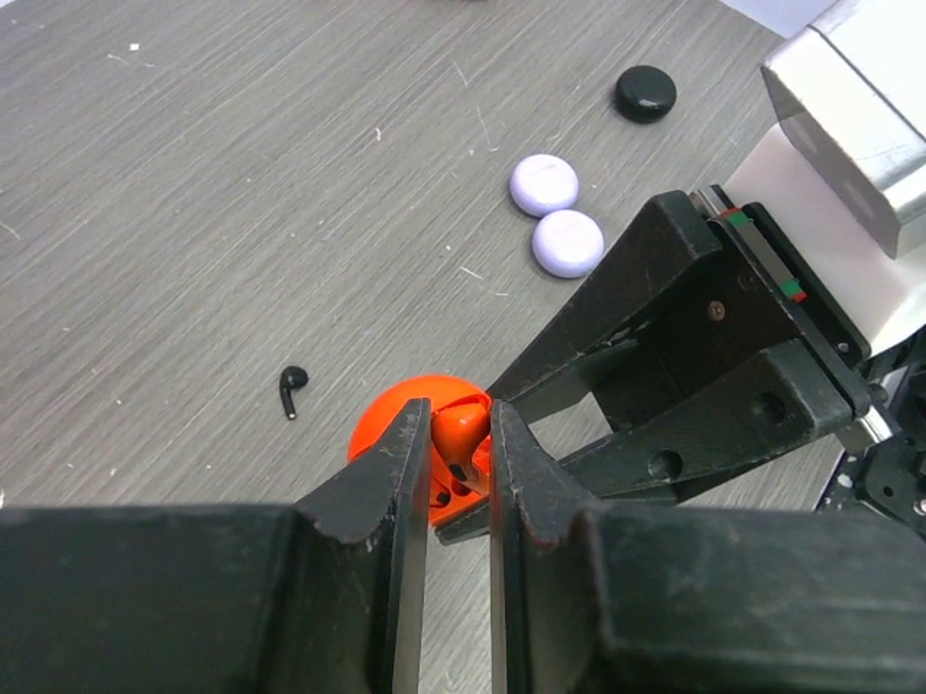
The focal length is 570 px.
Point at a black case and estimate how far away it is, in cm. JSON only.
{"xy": [647, 94], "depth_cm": 44.1}
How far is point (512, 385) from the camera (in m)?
0.179
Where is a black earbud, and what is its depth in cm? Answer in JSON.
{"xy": [292, 388], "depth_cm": 34.6}
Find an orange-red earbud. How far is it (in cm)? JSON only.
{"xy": [463, 422], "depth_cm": 15.6}
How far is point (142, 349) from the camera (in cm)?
35.2
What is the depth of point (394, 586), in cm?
6.7
